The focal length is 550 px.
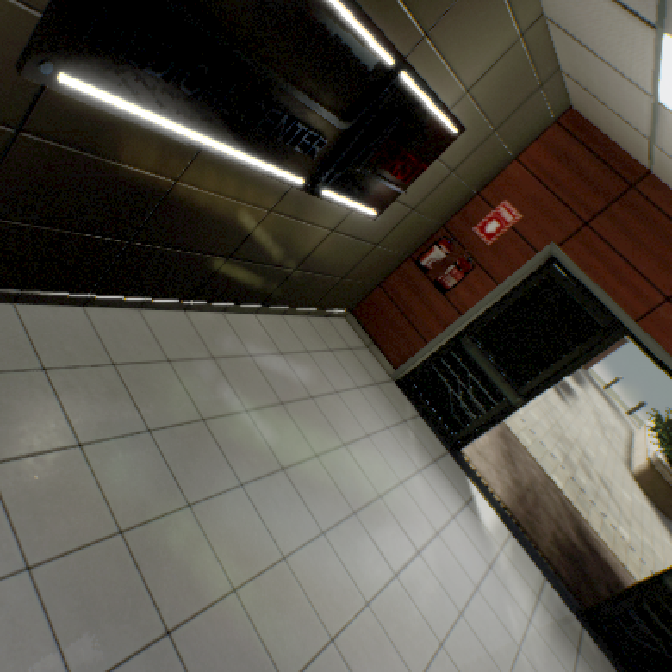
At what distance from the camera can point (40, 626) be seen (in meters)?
2.07

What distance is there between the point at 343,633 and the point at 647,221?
4.65 m

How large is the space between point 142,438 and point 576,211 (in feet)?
16.0

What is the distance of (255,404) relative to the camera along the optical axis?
4.25 m

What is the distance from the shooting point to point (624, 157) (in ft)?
18.8

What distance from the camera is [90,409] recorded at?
2.96 meters

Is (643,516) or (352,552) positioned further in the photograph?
(643,516)

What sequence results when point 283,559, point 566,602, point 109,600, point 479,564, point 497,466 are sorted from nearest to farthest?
point 109,600, point 283,559, point 479,564, point 566,602, point 497,466

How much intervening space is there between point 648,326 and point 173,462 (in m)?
4.68

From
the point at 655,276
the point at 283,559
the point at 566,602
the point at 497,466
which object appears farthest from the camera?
the point at 497,466

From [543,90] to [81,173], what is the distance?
4.30 m

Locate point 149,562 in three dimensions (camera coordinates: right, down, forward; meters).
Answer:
(-0.93, 1.10, 2.63)

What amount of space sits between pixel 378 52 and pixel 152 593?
3.13 metres

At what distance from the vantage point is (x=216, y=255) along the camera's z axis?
4.02 metres

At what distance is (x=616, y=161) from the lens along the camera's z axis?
577 cm

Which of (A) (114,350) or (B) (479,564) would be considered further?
(B) (479,564)

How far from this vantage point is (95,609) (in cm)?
229

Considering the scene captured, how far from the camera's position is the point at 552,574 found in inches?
248

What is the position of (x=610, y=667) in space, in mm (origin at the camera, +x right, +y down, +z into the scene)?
(2520, 3118, 5817)

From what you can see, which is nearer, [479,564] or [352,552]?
[352,552]

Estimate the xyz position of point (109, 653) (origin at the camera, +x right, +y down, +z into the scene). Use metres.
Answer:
(-0.95, 1.31, 2.22)

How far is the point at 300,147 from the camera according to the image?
3.47 metres

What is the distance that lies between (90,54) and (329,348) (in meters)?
4.26
